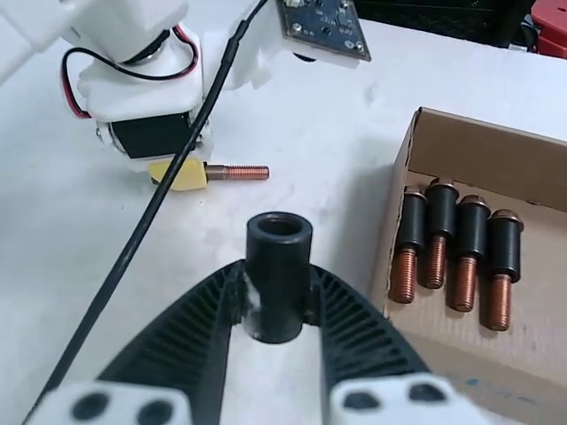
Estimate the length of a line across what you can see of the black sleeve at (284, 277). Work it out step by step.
Actual size ≈ 2.0 cm
Endpoints: (246, 276), (309, 278)
Size in pixels = sqrt((309 - 246)^2 + (278 - 276)^2) = 63 px
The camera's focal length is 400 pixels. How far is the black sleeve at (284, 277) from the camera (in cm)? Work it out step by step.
Depth = focal length * actual size / size in pixels = 400 * 2.0 / 63 = 12.7 cm
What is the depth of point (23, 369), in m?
0.18
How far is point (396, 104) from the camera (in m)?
0.33
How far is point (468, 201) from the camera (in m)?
0.24
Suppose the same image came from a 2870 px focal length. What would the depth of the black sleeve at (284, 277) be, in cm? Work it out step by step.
Depth = focal length * actual size / size in pixels = 2870 * 2.0 / 63 = 91.1 cm
